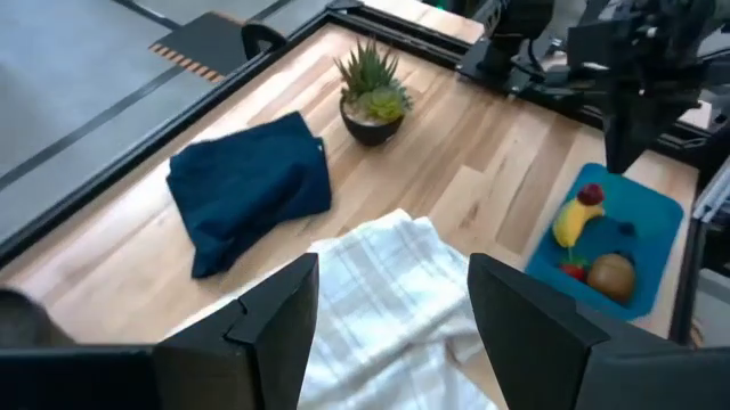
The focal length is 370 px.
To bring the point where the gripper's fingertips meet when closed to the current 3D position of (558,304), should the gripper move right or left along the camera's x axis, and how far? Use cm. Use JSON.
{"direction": "right", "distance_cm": 2.8}

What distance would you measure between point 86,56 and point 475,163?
8.204 ft

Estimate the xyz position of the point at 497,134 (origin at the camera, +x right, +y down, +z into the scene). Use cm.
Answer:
(21.7, -12.3, 61.5)

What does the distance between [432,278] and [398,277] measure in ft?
0.136

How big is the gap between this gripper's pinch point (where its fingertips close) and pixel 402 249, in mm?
357

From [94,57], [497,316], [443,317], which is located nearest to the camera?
[497,316]

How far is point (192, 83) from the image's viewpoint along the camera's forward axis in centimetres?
198.4

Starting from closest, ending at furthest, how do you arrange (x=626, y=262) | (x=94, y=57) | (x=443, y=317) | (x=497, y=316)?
(x=497, y=316), (x=443, y=317), (x=626, y=262), (x=94, y=57)

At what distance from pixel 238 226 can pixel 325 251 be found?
11.8 cm

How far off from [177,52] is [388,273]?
225.7cm

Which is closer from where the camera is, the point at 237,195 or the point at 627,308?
the point at 627,308

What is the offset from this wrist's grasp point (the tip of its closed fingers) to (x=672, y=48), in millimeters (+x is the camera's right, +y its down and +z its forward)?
(229, -144, 177)

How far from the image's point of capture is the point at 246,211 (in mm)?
476

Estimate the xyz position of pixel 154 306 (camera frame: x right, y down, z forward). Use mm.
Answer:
(-256, 119, 441)

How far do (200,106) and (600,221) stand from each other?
2.113 ft

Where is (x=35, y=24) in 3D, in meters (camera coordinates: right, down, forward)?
(-2.057, -1.144, 2.277)

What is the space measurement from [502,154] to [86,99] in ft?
7.201

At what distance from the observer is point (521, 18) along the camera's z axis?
0.570 metres

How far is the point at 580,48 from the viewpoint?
0.995 ft

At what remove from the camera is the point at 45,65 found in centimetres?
206.2

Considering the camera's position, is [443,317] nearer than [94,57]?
Yes

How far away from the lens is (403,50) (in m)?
0.738

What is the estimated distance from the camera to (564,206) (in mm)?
506

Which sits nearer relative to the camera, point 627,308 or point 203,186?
point 627,308

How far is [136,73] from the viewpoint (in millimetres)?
2030

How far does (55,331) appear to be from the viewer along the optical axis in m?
0.365

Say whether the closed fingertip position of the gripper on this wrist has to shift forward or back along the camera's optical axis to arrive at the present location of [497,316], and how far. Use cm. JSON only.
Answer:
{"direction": "back", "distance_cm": 2.1}
